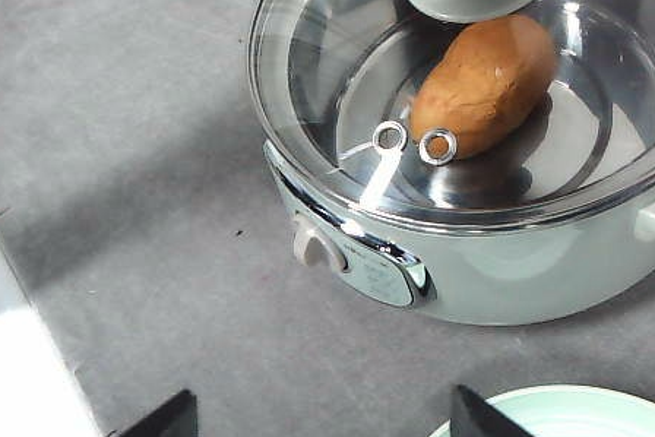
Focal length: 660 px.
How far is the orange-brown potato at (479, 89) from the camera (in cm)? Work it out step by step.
Physical size ≈ 5.8 cm
Endpoints: (442, 58), (520, 125)
Size in the image = √((520 - 442)² + (125 - 58)²) = 103 px
Distance = focal length × physical size / size in the image = 660 × 5.8 / 103 = 37.2 cm
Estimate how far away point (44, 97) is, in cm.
58.5
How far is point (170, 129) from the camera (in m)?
0.531
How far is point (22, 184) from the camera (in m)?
0.546
